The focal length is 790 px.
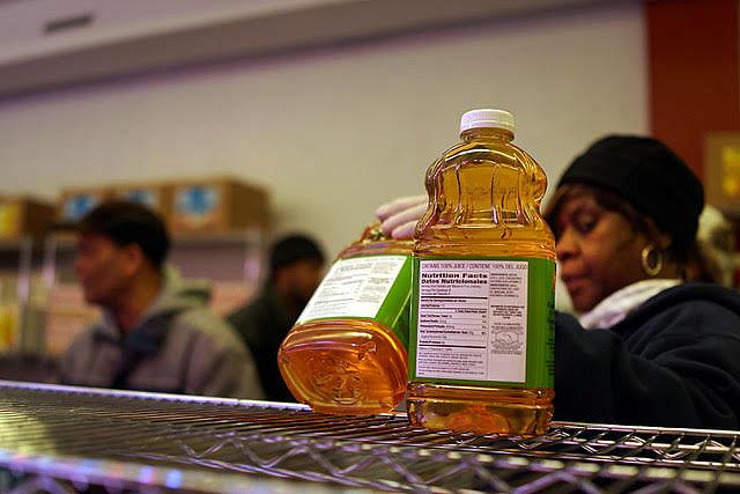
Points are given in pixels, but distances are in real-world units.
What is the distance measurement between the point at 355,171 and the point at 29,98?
8.99 feet

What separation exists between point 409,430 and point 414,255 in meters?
0.16

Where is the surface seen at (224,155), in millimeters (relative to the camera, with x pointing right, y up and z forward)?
(-923, 581, 5020)

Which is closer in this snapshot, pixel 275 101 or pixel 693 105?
pixel 693 105

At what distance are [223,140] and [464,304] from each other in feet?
14.9

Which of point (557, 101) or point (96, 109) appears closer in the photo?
point (557, 101)

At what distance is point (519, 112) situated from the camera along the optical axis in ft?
13.9

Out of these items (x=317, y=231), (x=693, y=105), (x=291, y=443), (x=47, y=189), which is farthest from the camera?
(x=47, y=189)

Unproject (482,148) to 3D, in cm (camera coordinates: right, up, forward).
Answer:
(12, 10, 81)

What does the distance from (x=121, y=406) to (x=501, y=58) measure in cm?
384

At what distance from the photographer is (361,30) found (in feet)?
14.9

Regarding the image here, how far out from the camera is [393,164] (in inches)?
178

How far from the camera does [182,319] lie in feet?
8.99

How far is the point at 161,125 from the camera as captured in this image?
17.2ft

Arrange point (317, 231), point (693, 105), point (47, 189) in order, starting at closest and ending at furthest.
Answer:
point (693, 105) < point (317, 231) < point (47, 189)

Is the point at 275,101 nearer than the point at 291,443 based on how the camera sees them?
No

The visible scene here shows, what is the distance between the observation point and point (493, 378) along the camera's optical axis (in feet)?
2.16

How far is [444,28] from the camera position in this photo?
14.7 ft

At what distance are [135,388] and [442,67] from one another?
8.69 ft

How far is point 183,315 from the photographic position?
9.09 ft

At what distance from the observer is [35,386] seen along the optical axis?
3.59 feet

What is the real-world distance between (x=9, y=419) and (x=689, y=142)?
3.75 meters

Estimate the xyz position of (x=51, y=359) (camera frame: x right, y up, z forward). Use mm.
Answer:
(-1853, -652, 4590)
